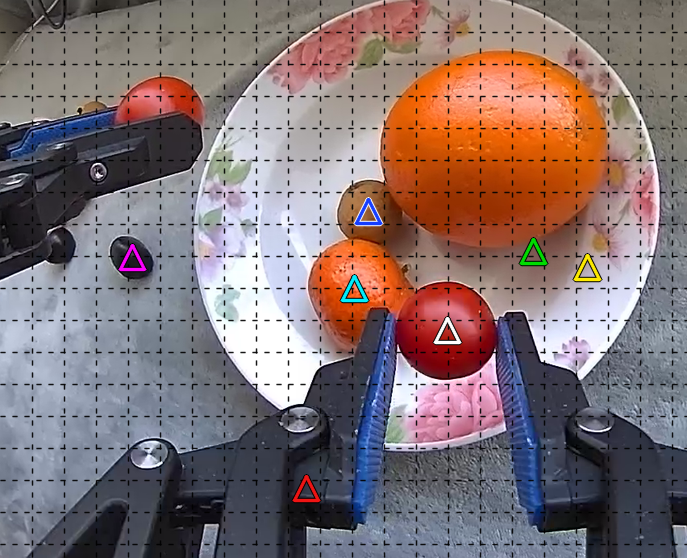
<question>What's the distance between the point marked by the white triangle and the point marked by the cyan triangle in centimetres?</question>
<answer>5.2 centimetres</answer>
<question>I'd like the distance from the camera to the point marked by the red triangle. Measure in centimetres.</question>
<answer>7.5 centimetres</answer>
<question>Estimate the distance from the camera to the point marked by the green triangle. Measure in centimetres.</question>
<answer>16.9 centimetres</answer>
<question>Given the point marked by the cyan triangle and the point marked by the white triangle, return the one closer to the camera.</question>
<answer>The point marked by the white triangle</answer>
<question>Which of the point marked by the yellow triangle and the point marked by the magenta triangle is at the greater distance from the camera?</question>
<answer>The point marked by the magenta triangle</answer>
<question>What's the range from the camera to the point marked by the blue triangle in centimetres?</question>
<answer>17.8 centimetres</answer>
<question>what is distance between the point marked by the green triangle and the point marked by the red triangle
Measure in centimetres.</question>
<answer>12.7 centimetres</answer>
